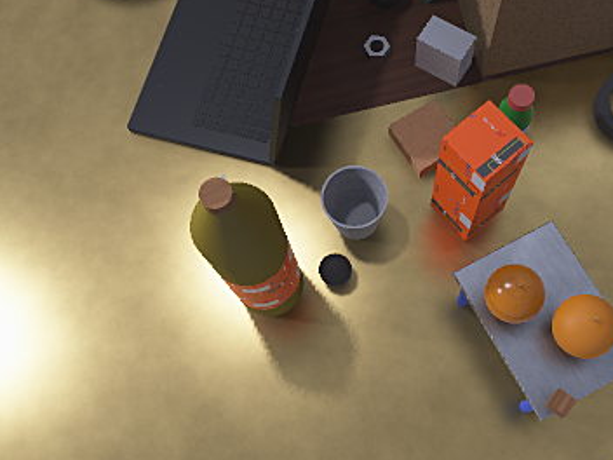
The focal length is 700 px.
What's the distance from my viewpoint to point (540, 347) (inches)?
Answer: ~30 inches.
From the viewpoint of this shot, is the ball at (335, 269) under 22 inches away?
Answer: No.
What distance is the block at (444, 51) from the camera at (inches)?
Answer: ~37 inches.
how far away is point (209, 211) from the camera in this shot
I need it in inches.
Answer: ~25 inches.
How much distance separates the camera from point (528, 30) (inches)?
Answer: ~35 inches.
